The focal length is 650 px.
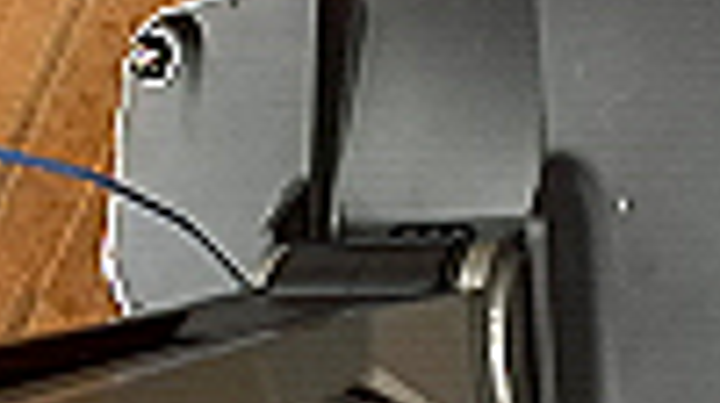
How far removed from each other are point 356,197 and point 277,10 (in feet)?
0.586

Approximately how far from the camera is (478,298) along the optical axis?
0.340m

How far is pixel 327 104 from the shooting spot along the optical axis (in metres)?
0.540

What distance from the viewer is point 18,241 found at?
1.199 metres

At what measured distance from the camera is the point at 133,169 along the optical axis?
0.631 meters

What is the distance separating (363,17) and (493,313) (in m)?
0.318

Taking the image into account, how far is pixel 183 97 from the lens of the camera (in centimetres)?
60.8

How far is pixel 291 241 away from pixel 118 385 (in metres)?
0.339

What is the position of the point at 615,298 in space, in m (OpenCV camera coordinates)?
(0.155, 0.060, 0.382)

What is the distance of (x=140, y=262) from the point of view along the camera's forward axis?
2.008 feet

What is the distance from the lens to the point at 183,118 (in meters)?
0.606

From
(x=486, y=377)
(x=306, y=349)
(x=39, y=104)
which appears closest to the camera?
(x=306, y=349)

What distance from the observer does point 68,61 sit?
1.114 metres

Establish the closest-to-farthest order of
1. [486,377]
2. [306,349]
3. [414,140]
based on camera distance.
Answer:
[306,349], [486,377], [414,140]

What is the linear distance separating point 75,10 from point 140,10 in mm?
124

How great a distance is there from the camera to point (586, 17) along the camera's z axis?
0.413 metres

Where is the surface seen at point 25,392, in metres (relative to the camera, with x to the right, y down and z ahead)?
(-0.080, 0.046, 0.174)

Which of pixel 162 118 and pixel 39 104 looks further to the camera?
pixel 39 104

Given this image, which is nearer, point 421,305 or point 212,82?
point 421,305

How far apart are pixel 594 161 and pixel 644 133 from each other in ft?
0.117

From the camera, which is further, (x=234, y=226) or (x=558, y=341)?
(x=234, y=226)

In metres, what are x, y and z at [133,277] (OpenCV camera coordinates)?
(-0.197, 0.066, 0.612)

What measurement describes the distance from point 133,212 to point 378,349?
0.403 metres
